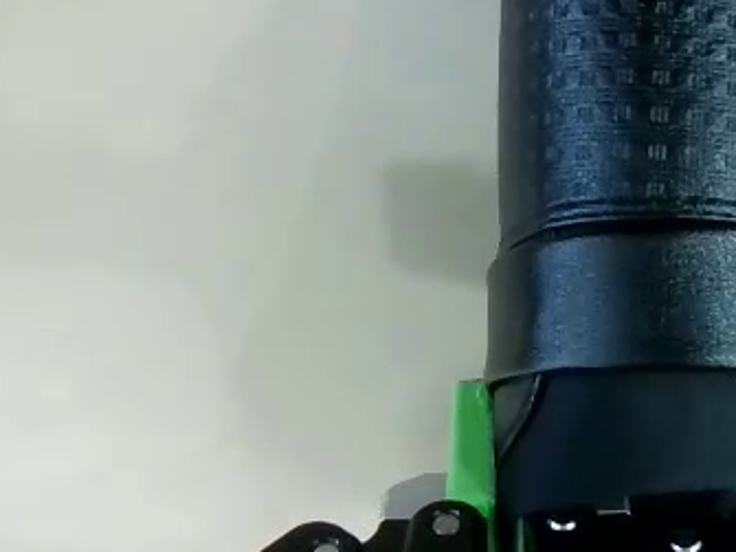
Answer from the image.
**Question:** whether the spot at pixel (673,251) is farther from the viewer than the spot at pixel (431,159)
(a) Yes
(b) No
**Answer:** (b)

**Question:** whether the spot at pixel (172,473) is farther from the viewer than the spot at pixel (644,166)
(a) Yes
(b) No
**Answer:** (a)

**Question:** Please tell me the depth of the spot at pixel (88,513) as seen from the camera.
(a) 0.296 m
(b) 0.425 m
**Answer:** (a)

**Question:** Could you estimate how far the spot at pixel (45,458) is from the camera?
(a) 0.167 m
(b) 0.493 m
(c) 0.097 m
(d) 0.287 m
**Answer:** (d)

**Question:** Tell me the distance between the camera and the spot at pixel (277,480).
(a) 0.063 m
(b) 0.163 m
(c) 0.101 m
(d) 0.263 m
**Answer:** (d)

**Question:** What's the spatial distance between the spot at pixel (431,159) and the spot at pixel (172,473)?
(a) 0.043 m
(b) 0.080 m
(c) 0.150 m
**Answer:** (c)

